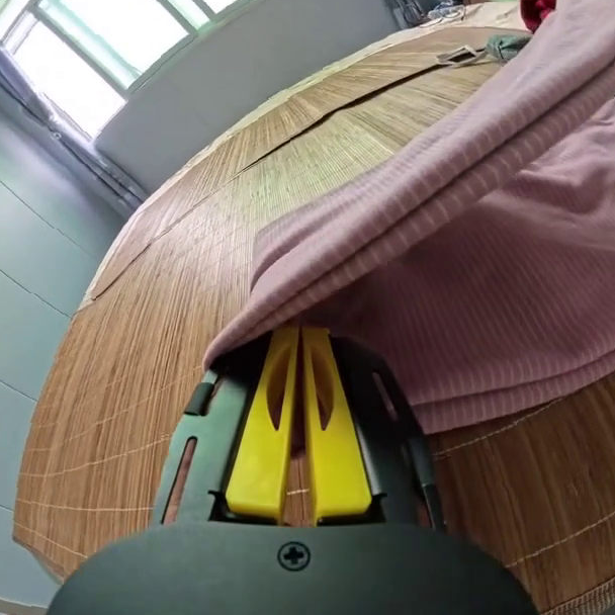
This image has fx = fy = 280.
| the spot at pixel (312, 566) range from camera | 40 millimeters |
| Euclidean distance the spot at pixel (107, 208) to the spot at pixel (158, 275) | 2173 millimeters |
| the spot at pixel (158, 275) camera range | 584 millimeters |
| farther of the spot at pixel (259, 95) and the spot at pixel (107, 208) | the spot at pixel (107, 208) |
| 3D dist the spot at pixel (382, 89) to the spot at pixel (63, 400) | 1127 millimeters |
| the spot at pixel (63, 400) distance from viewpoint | 562 millimeters |
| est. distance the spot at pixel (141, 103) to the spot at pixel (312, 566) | 2612 millimeters |
